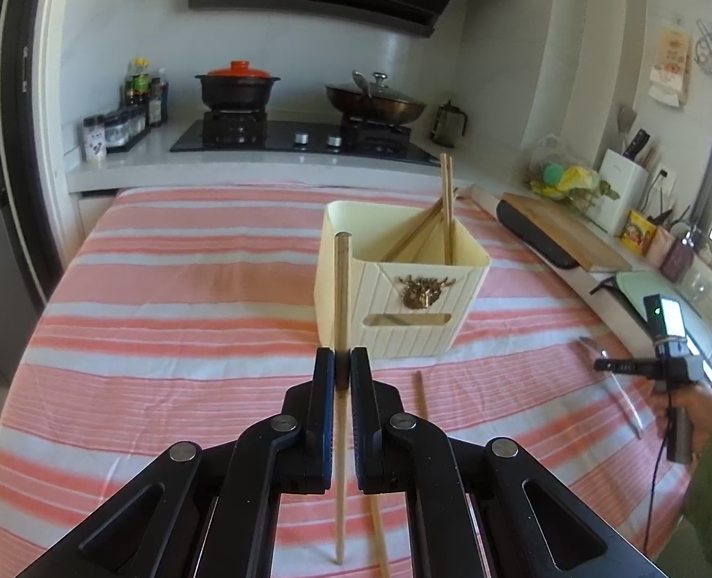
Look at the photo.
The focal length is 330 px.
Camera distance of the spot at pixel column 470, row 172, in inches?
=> It's about 35 in away.
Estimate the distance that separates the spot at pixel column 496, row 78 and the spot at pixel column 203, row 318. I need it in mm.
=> Straight line: 1189 mm.
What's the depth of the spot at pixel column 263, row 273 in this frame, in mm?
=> 427 mm from the camera.
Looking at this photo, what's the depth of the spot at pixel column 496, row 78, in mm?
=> That's 920 mm.
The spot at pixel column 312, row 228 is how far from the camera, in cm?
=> 56 cm or so.
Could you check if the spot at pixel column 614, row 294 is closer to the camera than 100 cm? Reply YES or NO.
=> YES.
